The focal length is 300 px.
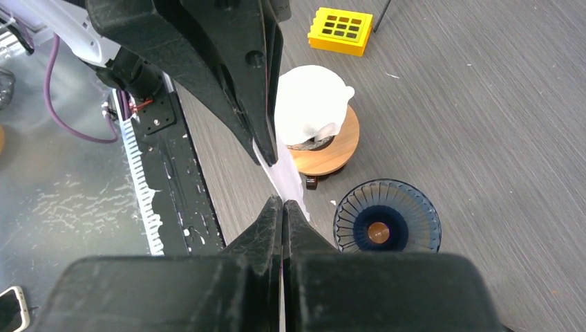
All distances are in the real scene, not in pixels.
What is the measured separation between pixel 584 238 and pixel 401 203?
0.31m

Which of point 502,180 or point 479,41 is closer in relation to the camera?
point 502,180

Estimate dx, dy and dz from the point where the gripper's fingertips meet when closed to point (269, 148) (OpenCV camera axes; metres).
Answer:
(-0.009, -0.031, 0.027)

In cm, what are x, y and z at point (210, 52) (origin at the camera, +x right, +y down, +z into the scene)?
(-3.2, -4.8, 12.3)

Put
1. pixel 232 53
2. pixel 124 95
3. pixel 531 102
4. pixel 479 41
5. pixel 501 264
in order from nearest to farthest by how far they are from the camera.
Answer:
pixel 232 53 → pixel 501 264 → pixel 531 102 → pixel 479 41 → pixel 124 95

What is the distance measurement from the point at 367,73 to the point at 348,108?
15.0 centimetres

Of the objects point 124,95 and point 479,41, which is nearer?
point 479,41

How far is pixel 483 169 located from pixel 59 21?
2.025 feet

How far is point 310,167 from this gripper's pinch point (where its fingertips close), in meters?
0.26

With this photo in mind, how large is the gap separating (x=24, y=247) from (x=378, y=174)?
67.2cm

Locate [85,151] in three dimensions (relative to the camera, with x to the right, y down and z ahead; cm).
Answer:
(-41.0, -3.6, 59.5)

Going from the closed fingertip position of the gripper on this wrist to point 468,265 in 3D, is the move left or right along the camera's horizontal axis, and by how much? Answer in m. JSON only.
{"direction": "right", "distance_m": 0.024}

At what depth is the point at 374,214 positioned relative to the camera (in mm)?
336

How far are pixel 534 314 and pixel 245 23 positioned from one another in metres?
0.51

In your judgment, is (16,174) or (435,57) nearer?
(435,57)

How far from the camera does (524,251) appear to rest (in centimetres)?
41.4

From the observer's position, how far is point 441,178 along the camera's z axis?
1.504 feet

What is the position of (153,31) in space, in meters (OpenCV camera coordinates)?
(-0.045, -0.046, 0.098)

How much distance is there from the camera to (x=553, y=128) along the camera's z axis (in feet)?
1.46

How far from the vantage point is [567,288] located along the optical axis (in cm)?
39.5

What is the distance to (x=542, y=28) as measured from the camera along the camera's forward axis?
0.48 meters

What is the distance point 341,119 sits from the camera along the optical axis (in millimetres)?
325

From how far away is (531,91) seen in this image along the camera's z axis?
46.3 centimetres

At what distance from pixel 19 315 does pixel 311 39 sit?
28.04 inches

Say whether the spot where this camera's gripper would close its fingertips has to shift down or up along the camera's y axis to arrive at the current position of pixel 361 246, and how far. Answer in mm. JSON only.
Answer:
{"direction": "down", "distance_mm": 66}

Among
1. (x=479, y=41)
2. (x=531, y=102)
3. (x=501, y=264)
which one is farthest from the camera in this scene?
(x=479, y=41)

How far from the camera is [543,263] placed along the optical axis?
407 millimetres
